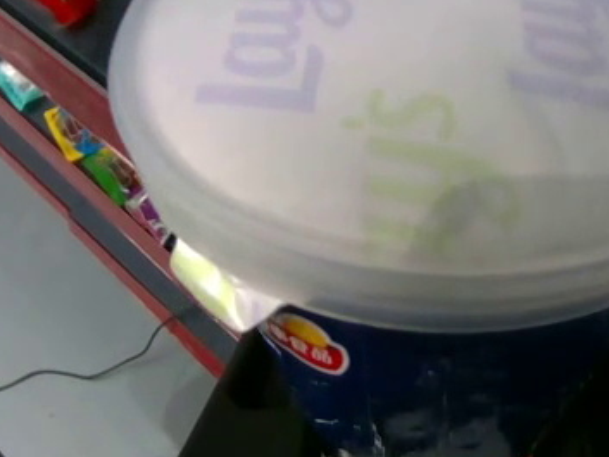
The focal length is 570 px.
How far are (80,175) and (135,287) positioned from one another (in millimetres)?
391

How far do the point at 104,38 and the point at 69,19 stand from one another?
1.40 inches

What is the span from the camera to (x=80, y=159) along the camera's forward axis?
962 mm

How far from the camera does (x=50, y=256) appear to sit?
4.733ft

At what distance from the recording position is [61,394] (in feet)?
4.255

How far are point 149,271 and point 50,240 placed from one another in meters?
0.330

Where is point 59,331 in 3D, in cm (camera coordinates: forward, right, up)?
(135.5, -55.4, -23.9)

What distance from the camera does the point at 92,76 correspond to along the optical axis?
43.7cm

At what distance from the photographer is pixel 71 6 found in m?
0.467

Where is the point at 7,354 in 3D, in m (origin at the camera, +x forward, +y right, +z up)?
(1.354, -0.667, -0.289)

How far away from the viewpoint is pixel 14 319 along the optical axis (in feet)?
4.554

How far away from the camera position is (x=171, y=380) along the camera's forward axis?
1250 mm

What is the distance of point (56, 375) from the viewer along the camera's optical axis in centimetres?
131.2

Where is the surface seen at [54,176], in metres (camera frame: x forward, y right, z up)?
(1.453, -0.596, 0.122)

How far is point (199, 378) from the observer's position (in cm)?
123.4
